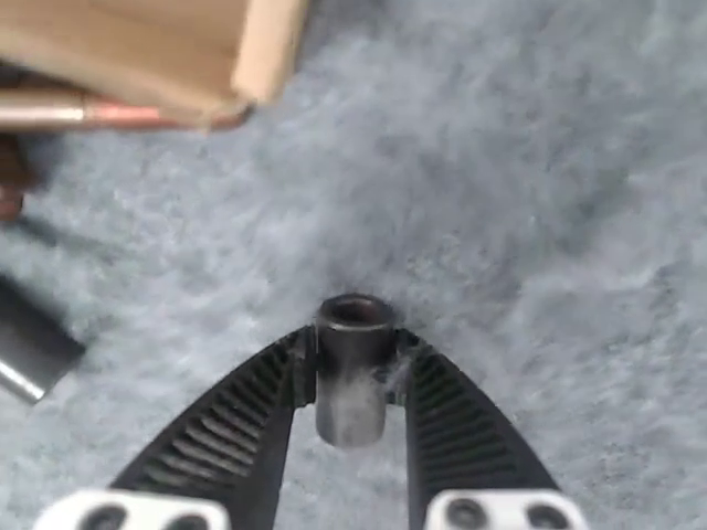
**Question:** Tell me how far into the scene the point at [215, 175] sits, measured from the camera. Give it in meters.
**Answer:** 0.113m

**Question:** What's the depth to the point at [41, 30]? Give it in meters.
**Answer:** 0.072m

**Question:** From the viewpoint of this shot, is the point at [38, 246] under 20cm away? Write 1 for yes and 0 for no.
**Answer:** 1

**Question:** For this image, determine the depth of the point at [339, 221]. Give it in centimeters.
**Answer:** 11.7cm

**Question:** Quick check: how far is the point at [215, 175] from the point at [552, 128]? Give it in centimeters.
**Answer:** 7.5cm

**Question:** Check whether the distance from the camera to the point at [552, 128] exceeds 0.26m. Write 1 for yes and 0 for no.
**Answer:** 0

